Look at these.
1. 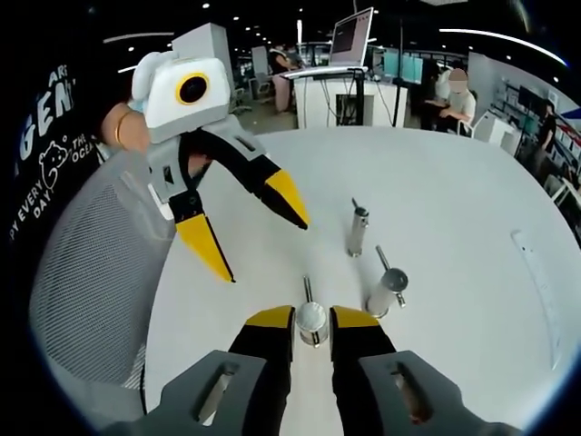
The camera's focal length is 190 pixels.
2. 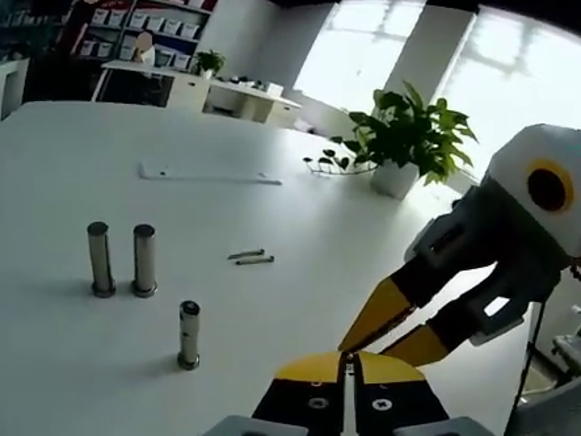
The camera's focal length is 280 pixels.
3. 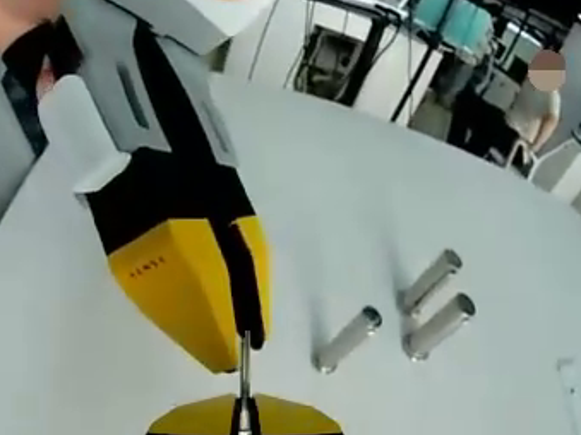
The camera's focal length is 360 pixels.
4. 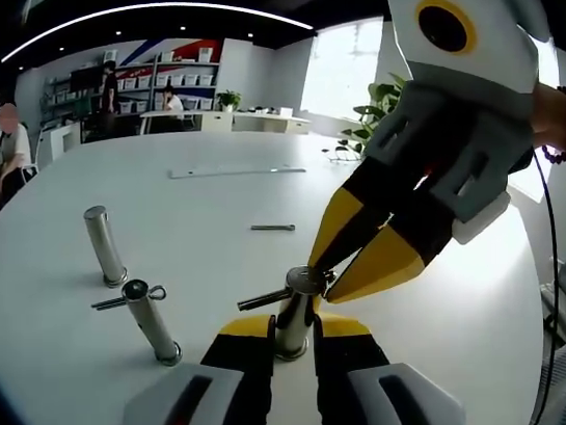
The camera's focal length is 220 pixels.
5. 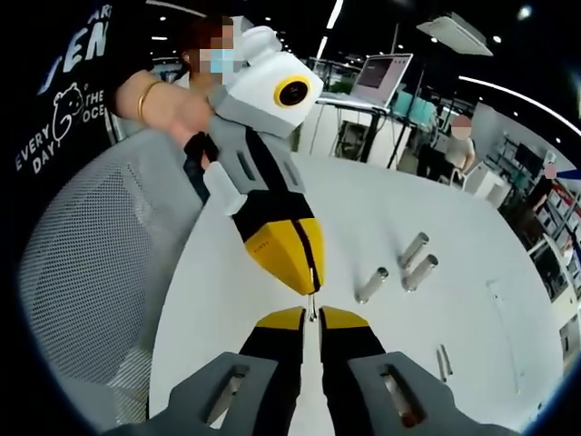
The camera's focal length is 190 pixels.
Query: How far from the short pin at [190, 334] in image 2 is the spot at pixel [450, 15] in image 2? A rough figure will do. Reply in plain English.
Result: Estimated: 343 centimetres.
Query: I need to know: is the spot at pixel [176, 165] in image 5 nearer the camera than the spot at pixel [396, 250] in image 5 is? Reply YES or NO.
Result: YES
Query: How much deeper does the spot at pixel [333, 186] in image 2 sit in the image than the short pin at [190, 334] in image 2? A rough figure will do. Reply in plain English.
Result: Around 54 centimetres deeper.
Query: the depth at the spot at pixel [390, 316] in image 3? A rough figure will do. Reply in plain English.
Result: Approximately 28 centimetres.
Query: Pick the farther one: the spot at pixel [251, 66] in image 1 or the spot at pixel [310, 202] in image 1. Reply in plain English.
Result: The more distant is the spot at pixel [251, 66] in image 1.
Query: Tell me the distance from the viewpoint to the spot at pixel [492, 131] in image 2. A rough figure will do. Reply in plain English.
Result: I'd say 192 centimetres.
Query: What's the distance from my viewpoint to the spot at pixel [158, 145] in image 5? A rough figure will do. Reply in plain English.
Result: The camera is 21 centimetres from the spot at pixel [158, 145] in image 5.
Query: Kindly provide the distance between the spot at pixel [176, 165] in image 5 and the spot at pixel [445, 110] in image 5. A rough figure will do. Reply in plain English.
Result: About 545 centimetres, straight-line.
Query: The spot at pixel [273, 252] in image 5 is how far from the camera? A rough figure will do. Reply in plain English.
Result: The depth is 11 centimetres.
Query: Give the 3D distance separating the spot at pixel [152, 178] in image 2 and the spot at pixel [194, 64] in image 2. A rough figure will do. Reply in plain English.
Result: About 344 centimetres, straight-line.
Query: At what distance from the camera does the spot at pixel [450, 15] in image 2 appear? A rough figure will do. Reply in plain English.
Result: It's about 205 centimetres away.
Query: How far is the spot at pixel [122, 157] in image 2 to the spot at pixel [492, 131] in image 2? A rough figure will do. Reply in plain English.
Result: Roughly 265 centimetres in a straight line.
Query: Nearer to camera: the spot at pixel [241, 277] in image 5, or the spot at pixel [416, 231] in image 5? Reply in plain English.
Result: The spot at pixel [241, 277] in image 5 sits closer.
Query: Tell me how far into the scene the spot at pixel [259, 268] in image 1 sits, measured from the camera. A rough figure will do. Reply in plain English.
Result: Roughly 21 centimetres.
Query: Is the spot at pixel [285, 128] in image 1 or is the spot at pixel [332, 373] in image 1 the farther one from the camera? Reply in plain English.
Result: The spot at pixel [285, 128] in image 1.
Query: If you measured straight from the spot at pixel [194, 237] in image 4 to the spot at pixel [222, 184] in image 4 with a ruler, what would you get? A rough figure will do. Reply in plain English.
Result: The distance is about 16 centimetres.
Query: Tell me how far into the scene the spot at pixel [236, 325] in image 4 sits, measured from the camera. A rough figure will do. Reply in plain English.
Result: 9 centimetres.
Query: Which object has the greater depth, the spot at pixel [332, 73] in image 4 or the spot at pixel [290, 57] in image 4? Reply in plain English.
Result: The spot at pixel [290, 57] in image 4, I'd say.
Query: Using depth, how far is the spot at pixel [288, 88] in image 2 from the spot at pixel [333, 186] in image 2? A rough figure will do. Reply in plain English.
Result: That's roughly 436 centimetres.
